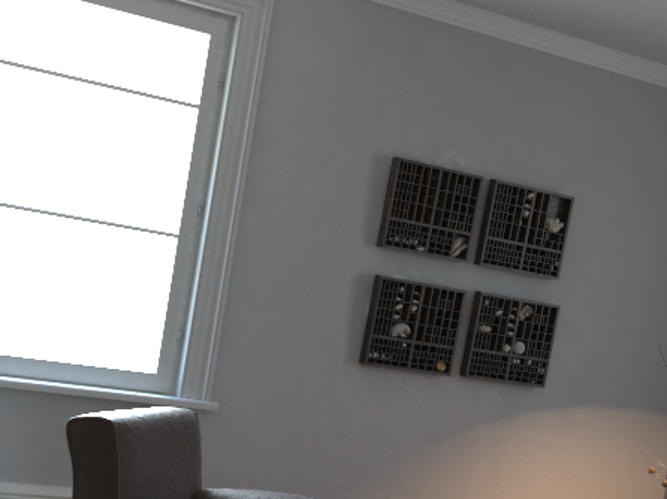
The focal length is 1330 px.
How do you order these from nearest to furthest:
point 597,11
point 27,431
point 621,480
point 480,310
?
point 27,431
point 597,11
point 480,310
point 621,480

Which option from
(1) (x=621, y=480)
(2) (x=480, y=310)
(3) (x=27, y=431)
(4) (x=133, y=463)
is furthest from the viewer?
(1) (x=621, y=480)

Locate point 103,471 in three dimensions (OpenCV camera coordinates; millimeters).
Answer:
(-742, 720, 4295)

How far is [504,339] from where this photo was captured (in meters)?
6.34

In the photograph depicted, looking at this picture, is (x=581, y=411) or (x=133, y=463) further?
(x=581, y=411)

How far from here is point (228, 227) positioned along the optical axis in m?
5.74

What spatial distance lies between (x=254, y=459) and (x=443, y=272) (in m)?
1.26

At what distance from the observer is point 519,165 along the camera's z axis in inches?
253

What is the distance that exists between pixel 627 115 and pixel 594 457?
1750 millimetres

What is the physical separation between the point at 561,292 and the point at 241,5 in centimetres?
213

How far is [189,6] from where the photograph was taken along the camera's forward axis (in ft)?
18.8

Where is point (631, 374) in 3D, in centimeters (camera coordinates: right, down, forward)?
(154, 65, 678)

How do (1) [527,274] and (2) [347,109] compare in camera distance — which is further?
(1) [527,274]

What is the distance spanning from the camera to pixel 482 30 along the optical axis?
20.6 ft

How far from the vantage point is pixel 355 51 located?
19.7ft

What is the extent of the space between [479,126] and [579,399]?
149cm

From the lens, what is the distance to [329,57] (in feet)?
19.5

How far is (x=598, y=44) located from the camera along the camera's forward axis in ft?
21.3

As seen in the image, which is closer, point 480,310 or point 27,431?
point 27,431

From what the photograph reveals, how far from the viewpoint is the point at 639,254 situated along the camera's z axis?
677cm

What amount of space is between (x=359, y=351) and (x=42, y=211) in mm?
1567

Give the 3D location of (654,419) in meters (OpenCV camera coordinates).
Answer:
(1.68, 0.89, 6.86)

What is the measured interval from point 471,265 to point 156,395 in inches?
65.5
